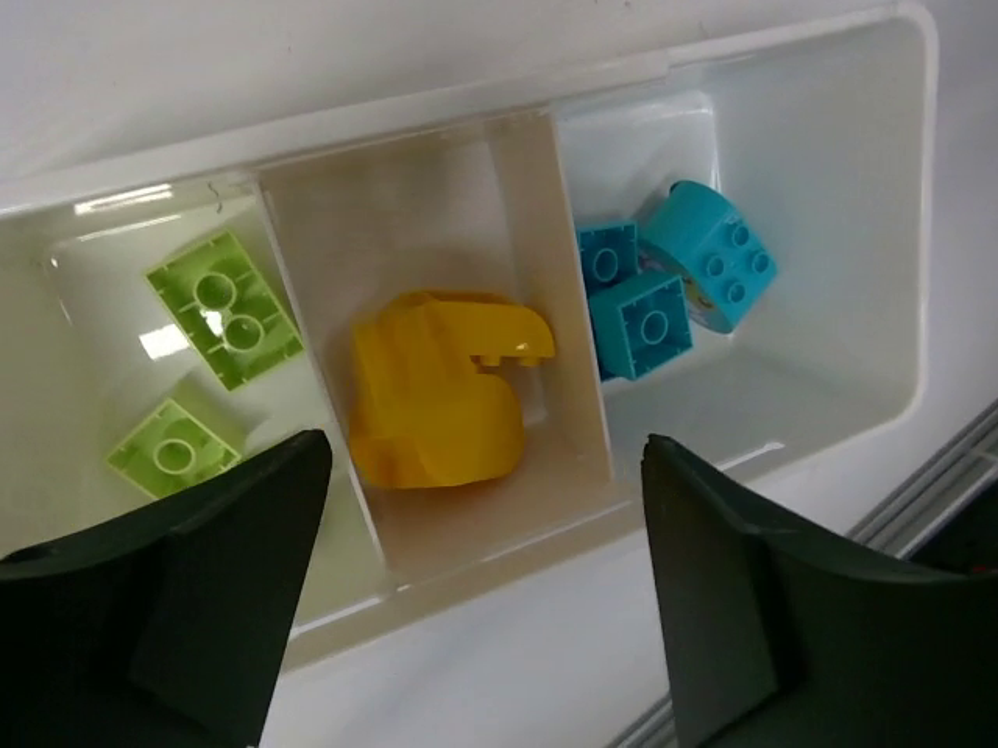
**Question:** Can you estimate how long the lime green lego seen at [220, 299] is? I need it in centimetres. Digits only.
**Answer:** 4.6

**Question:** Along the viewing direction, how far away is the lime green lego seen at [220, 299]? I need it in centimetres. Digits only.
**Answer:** 20.3

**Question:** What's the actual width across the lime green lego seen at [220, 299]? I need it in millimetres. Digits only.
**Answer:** 31

